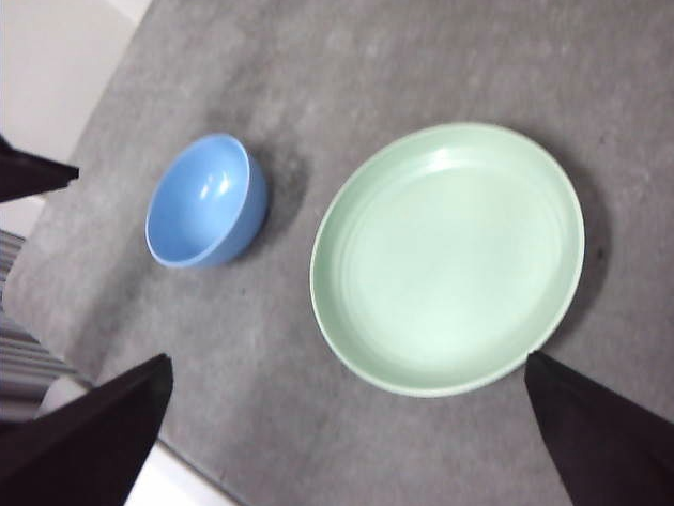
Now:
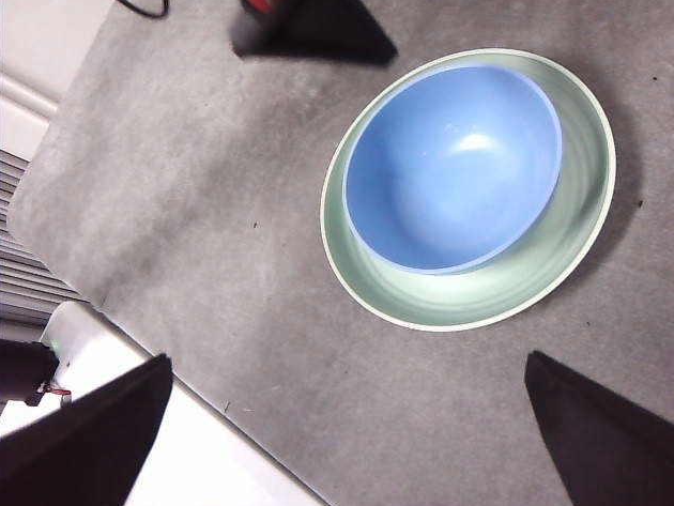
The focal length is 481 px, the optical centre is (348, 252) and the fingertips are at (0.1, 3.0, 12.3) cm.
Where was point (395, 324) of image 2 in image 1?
[383, 384]
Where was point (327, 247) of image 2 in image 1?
[313, 311]
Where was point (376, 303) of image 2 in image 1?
[363, 364]
